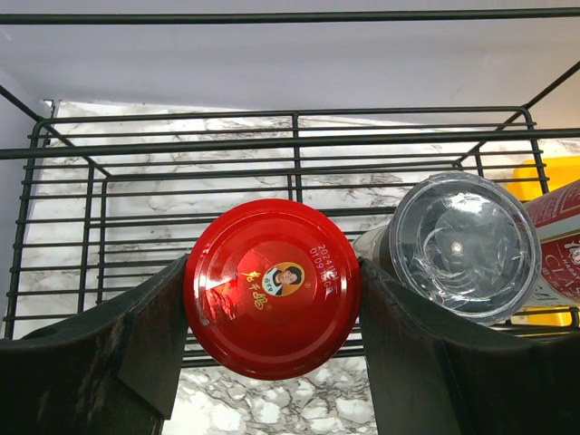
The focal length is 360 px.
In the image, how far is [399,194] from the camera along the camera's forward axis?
0.43m

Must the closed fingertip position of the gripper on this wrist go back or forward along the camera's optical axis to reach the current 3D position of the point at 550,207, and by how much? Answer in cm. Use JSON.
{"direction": "forward", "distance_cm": 2.4}

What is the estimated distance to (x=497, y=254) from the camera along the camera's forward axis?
14.2 cm

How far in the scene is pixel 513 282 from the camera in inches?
5.47

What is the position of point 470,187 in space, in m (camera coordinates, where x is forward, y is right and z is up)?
(0.149, 0.075, 0.015)

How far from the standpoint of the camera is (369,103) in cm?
43.1

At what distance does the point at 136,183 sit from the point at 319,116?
0.791ft

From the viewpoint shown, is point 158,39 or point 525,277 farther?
point 158,39

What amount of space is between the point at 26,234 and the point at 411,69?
0.47 meters

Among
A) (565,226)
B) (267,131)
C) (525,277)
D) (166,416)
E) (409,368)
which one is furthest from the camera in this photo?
(267,131)

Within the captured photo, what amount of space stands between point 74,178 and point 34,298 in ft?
0.47

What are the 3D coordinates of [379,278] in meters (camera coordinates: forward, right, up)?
(0.116, 0.028, -0.019)

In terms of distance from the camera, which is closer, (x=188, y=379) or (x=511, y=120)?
(x=511, y=120)

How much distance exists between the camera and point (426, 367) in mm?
69

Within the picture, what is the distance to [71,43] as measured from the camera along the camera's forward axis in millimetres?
361

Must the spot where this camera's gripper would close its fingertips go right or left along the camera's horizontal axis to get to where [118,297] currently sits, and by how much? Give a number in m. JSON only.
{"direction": "left", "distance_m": 0.042}

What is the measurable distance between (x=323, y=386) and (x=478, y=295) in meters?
0.29

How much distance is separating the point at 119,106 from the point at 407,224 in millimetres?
435

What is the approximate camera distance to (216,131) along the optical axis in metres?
0.39

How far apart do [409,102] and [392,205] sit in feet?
0.41

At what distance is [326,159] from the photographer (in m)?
0.44

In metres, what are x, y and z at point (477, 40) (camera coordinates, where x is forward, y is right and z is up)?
(0.326, 0.172, 0.169)

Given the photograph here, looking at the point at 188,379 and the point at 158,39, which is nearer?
the point at 158,39

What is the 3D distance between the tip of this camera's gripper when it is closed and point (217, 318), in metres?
0.04

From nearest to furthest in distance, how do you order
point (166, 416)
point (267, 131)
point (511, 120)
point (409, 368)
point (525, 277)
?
point (409, 368) → point (166, 416) → point (525, 277) → point (511, 120) → point (267, 131)

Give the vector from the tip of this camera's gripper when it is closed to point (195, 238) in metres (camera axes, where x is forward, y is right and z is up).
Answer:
(0.262, -0.106, -0.001)

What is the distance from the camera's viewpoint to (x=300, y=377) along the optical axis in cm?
38.4
